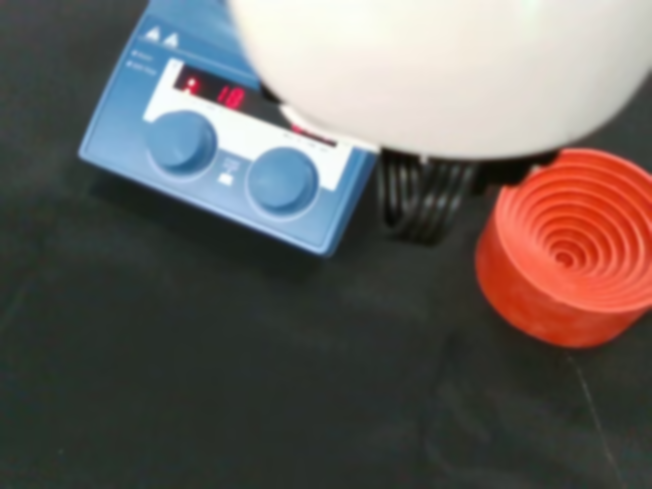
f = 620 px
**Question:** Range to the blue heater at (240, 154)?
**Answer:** 34.8 centimetres

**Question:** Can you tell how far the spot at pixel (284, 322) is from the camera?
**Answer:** 34.0 centimetres

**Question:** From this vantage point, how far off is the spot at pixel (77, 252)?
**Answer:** 36.1 centimetres

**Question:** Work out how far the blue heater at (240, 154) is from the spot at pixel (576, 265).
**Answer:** 19.7 centimetres

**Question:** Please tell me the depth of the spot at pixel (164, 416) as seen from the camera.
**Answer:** 31.8 centimetres

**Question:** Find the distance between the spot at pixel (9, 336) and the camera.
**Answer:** 33.8 centimetres

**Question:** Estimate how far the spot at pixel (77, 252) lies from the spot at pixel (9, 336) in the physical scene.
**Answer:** 5.8 centimetres

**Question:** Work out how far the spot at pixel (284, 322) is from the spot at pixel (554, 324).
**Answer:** 14.1 centimetres

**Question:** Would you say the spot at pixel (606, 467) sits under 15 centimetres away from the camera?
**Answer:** Nope

